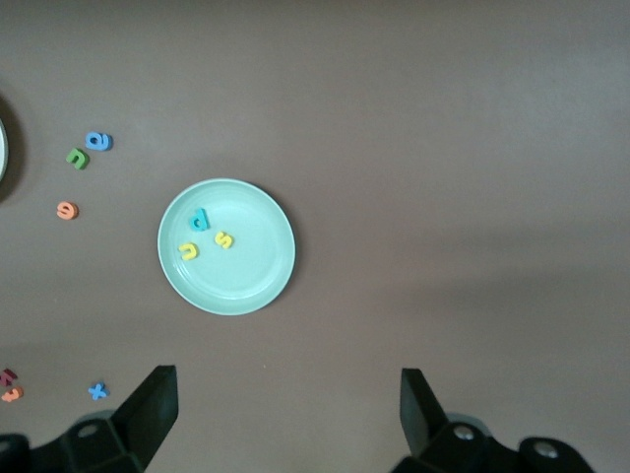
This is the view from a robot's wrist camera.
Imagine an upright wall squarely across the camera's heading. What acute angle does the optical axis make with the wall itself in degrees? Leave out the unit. 10
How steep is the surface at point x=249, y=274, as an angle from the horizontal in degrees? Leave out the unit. 2
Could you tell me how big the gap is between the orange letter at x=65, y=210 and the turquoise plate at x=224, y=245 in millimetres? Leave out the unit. 133
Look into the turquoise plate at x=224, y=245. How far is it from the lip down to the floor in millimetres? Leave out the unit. 19
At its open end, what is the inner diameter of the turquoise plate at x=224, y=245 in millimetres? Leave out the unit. 188
